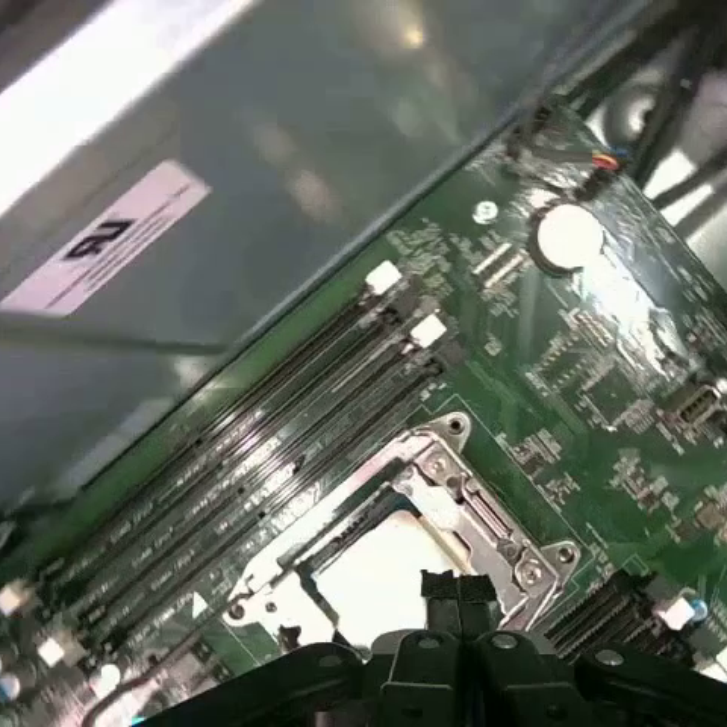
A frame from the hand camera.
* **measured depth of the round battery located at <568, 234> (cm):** 19.1
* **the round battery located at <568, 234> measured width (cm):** 2.3
